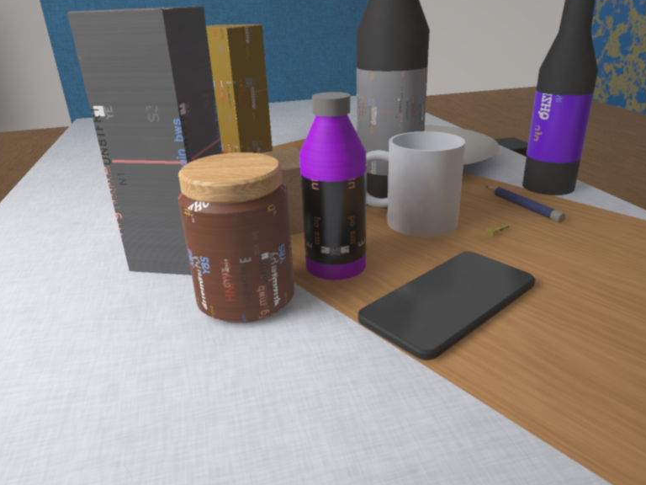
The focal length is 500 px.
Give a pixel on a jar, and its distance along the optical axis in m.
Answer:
[237, 235], 0.338 m

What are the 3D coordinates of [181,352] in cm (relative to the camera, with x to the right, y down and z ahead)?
(-9.9, 7.7, 34.8)

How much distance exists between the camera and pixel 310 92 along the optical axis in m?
1.19

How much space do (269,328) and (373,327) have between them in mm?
77

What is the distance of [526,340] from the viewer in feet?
1.13

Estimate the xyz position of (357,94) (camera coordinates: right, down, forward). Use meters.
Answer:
(0.038, -0.161, 0.540)

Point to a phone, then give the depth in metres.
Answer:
(445, 304), 0.374 metres

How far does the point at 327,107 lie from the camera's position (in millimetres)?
375

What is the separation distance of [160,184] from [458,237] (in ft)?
0.94

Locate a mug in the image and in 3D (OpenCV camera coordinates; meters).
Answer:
(421,182), at (0.094, -0.057, 0.473)

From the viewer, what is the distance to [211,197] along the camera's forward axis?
32.9 centimetres

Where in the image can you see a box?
(149, 119)

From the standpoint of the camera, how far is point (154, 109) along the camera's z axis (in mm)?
380

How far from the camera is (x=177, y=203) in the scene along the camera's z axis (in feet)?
1.36

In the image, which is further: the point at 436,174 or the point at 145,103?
the point at 436,174

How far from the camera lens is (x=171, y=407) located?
0.30 m

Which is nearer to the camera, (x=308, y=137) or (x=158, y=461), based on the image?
(x=158, y=461)

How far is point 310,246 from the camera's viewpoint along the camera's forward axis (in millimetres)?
424

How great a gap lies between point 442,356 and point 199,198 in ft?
0.64

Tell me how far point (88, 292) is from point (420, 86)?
37.8 centimetres

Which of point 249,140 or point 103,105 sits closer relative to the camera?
point 103,105
